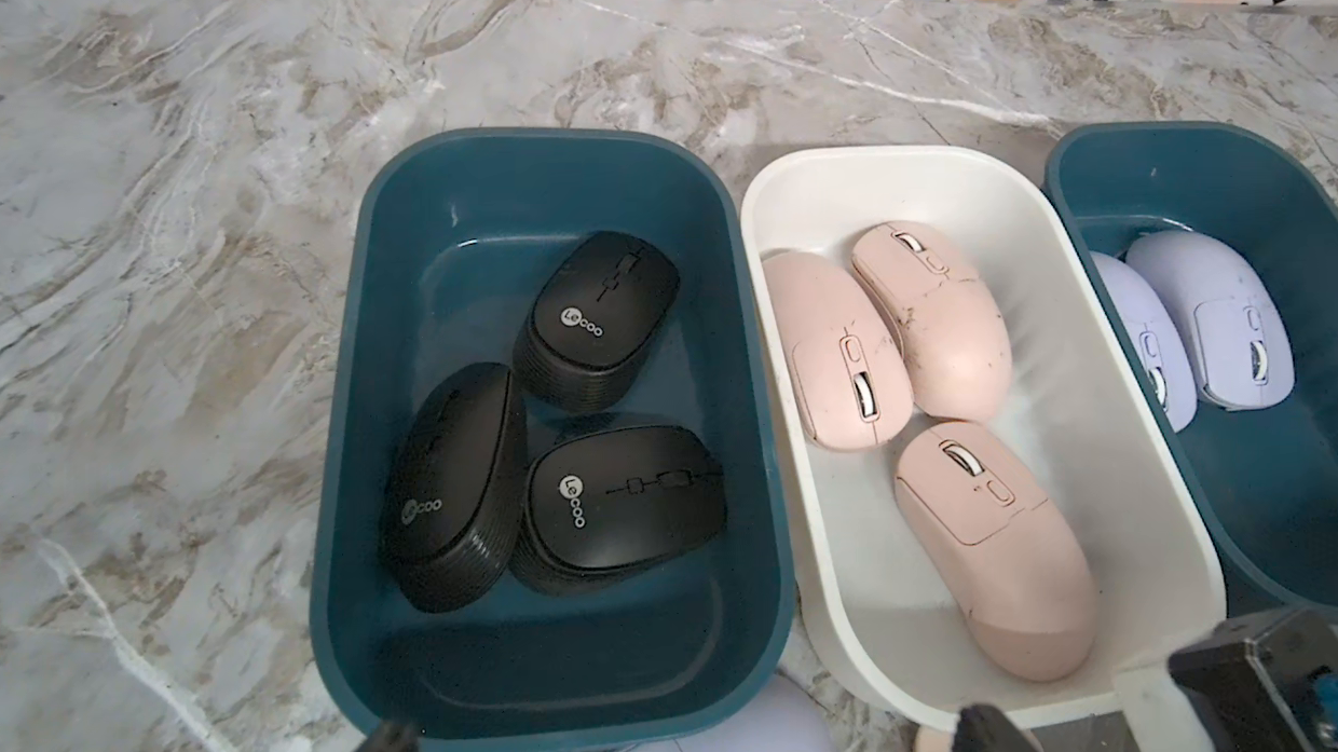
Query: Suppose the black mouse @ (x=588, y=336) was accidentally set down in the pink mouse @ (x=977, y=507)'s spot. To return it, should it go right or left in this view?
1) right
2) left
Result: 2
Query: Moving a pointer rightward across the image, is the pink mouse @ (x=977, y=507) reached after the black mouse @ (x=588, y=336)?
1) yes
2) no
Result: 1
Query: Viewing this photo on a small screen that starts at the top and scrolls down, which of the black mouse @ (x=588, y=336) or the pink mouse @ (x=977, y=507) comes into view last?
1) the pink mouse
2) the black mouse
Result: 1
Query: To crop the pink mouse @ (x=977, y=507) out of the photo while keeping the black mouse @ (x=588, y=336), which edge should you trim from: top or bottom?
1) bottom
2) top
Result: 1
Query: Which side should I shove the white bin @ (x=883, y=619) from, left or right, so it slides out of the frame across the more distant side edge?
1) left
2) right
Result: 2
